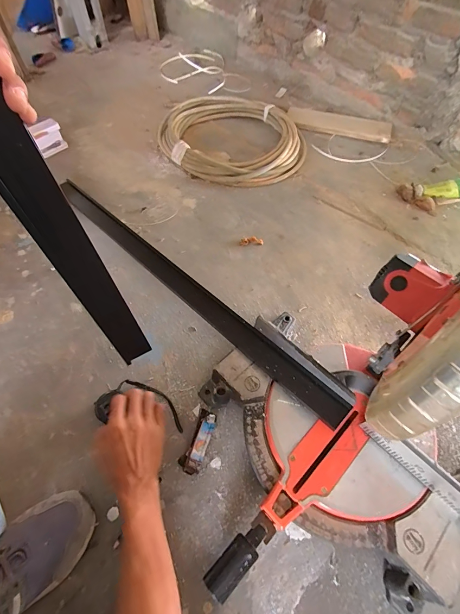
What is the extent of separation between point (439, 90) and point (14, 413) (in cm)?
135.1

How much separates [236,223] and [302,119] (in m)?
0.539

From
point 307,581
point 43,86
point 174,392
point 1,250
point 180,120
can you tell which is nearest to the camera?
point 307,581

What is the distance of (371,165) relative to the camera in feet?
3.174

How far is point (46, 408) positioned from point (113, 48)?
1482 mm

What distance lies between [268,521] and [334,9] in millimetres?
1360

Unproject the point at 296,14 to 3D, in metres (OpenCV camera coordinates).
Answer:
(0.226, -0.991, 1.062)

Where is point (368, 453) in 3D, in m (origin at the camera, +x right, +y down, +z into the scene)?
(0.215, 0.226, 0.484)

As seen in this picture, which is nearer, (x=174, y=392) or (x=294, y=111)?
(x=174, y=392)

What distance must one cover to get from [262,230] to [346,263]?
231 mm

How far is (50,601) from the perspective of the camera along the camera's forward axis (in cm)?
43.3

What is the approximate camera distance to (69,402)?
58.3cm

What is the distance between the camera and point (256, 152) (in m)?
1.001

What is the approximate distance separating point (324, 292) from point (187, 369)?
35.7cm

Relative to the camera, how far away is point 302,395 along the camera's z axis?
50.0cm

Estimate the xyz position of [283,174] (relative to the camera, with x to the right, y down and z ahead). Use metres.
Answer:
(0.158, -0.386, 0.912)

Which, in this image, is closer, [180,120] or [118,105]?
[180,120]

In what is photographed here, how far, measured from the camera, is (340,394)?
48.2cm

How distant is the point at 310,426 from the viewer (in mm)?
500

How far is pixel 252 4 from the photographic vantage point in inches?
43.95

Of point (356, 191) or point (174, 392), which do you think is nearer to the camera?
point (174, 392)

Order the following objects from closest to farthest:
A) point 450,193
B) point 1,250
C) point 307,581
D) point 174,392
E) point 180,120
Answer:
point 307,581, point 174,392, point 1,250, point 450,193, point 180,120

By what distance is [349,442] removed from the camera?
0.489 meters
